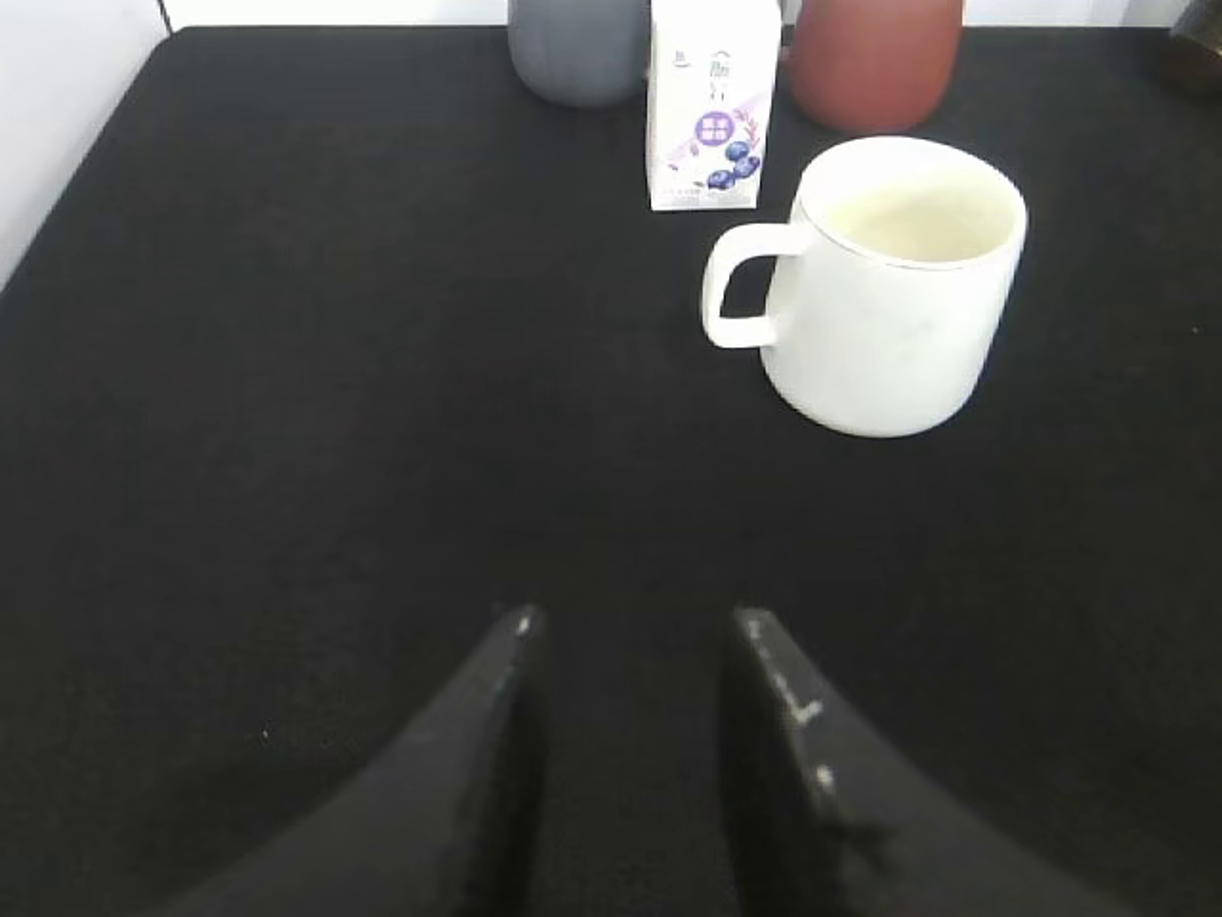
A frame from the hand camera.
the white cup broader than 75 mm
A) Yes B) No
A
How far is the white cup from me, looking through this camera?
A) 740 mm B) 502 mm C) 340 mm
C
